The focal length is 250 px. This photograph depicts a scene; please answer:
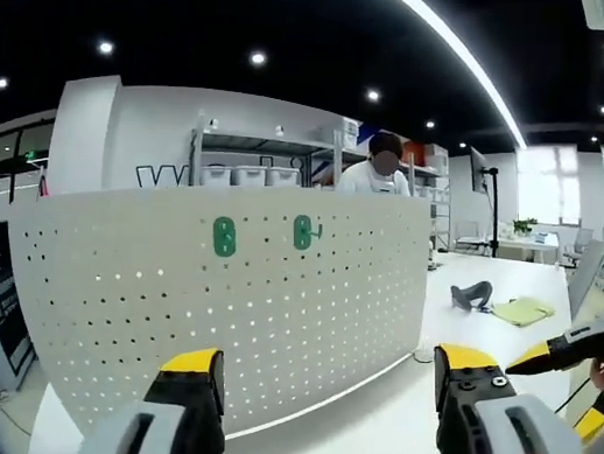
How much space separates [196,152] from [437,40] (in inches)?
108.68

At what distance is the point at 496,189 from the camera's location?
1567mm

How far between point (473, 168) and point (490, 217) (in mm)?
3638

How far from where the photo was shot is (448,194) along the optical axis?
426.6 centimetres

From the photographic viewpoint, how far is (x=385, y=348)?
435 mm

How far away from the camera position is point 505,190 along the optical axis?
13.174 ft

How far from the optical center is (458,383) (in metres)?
0.055

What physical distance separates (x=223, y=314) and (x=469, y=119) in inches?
199.41

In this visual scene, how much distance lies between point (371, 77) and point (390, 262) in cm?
326.8

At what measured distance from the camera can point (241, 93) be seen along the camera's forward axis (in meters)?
2.663

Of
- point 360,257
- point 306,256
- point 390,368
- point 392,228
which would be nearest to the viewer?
point 306,256

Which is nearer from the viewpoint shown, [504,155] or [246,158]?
[246,158]

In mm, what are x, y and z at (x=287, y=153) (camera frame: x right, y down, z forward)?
(-188, -899, 2932)

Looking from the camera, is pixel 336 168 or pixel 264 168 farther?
pixel 336 168

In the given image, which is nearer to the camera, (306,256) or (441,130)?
(306,256)

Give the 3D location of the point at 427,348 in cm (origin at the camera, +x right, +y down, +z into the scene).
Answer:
(31.2, 30.7, 51.0)

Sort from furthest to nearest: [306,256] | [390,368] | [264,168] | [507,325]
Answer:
[264,168] > [507,325] > [390,368] > [306,256]

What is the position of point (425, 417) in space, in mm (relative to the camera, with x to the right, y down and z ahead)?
(200, 323, 285)

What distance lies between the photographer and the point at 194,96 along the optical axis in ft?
7.724

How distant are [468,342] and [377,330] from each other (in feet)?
1.072

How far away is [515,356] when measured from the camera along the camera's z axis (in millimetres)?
361

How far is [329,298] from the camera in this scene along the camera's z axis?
35.1 cm

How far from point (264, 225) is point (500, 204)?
19.107 feet
